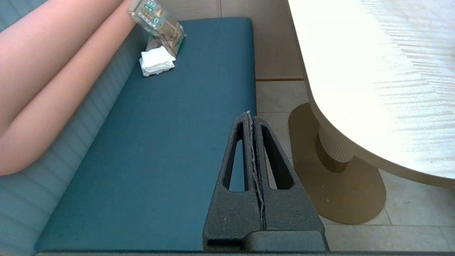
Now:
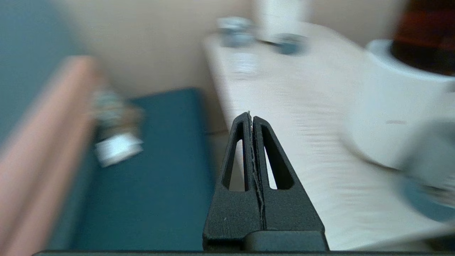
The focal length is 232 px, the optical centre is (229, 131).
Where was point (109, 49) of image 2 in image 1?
out of view
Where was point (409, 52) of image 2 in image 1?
out of view
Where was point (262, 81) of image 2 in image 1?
out of view
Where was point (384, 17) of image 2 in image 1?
out of view
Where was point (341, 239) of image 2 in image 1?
[436, 160]
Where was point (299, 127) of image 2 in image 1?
[382, 34]
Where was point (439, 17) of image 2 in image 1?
out of view
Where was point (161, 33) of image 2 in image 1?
out of view
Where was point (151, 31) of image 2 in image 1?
out of view
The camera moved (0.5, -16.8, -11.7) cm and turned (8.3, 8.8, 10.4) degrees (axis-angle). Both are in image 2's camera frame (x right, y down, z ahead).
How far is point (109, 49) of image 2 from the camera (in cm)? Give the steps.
In image 1: out of view, so can't triangulate
Estimated depth: about 125.6 cm
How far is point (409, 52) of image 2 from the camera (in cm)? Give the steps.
In image 1: out of view, so can't triangulate
Estimated depth: about 40.9 cm
